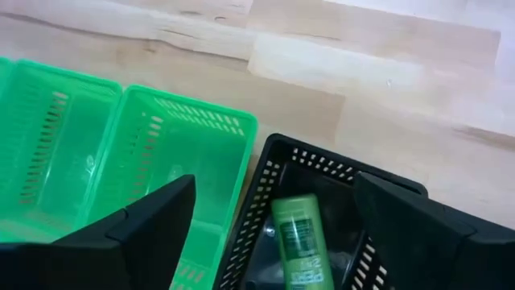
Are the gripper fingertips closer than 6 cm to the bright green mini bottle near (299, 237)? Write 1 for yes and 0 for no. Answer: 0
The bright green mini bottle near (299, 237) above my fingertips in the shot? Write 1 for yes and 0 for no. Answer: 0
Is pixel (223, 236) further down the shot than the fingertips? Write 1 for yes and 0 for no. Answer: 1
